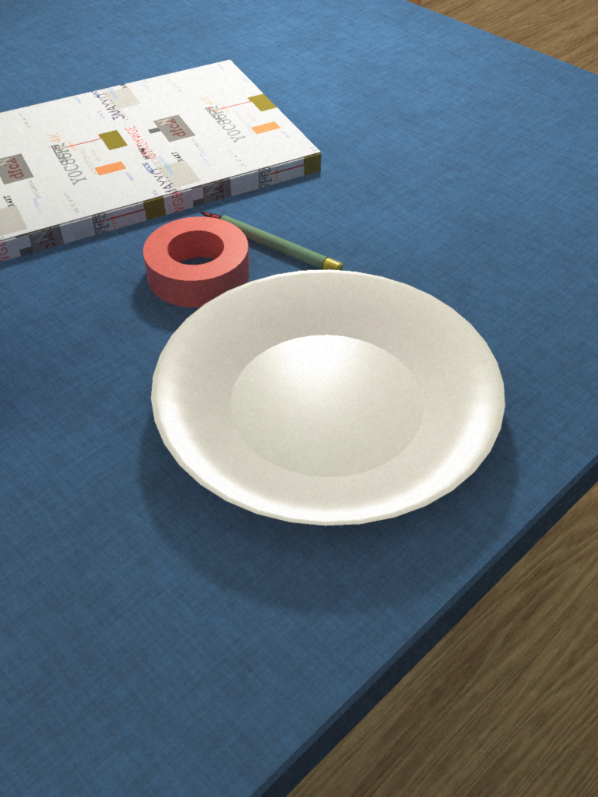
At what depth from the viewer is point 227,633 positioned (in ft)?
1.123

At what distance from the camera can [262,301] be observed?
458 millimetres

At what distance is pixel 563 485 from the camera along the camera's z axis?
392mm

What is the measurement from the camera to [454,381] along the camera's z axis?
0.422 meters

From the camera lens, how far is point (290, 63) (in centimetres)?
67.6

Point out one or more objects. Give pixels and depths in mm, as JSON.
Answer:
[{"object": "pen", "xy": [282, 244], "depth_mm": 504}]

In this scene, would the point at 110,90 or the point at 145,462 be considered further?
the point at 110,90

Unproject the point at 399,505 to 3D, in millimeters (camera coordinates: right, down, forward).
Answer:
(42, 45, 363)

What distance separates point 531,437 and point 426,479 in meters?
0.068

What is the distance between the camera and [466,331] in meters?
0.436

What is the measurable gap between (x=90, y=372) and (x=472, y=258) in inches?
9.04

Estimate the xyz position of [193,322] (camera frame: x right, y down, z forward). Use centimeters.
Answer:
(-5.4, -3.9, 44.1)

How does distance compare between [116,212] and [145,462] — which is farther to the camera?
[116,212]

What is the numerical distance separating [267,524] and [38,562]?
99 mm

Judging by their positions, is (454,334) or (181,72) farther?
(181,72)

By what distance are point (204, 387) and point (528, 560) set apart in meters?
0.917

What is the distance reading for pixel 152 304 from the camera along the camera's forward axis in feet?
1.571

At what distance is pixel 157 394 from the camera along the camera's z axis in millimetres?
406
